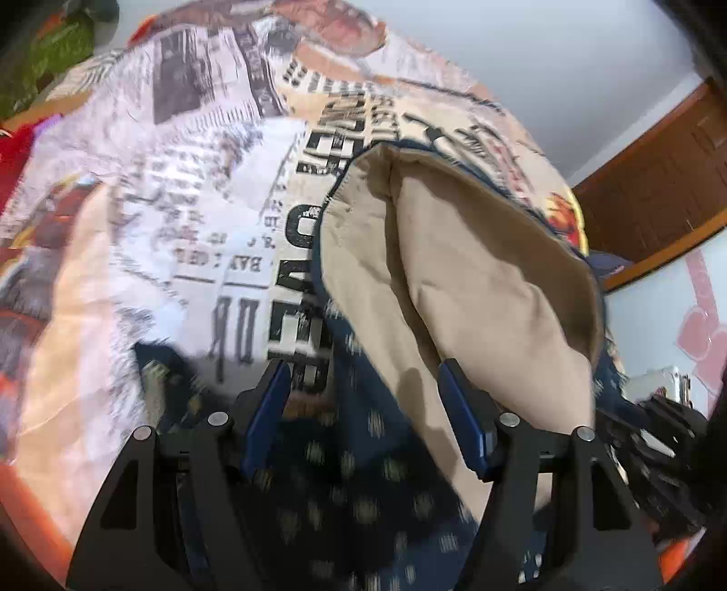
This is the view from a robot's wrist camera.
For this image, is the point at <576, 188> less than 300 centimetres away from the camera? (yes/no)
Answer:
yes
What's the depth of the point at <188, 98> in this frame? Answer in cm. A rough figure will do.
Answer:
19 centimetres
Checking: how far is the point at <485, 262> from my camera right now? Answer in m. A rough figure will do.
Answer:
0.14 metres
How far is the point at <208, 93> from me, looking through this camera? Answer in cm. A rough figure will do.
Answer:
20 centimetres
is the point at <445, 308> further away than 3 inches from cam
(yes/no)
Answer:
yes
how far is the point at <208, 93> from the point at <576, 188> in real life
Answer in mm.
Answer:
2395 millimetres
